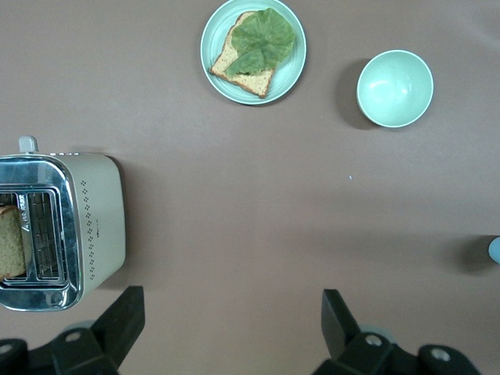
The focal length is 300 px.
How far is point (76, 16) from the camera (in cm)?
58.7
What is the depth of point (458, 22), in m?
0.564
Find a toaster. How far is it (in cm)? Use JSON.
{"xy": [66, 195], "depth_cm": 45.5}
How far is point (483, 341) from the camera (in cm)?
64.1
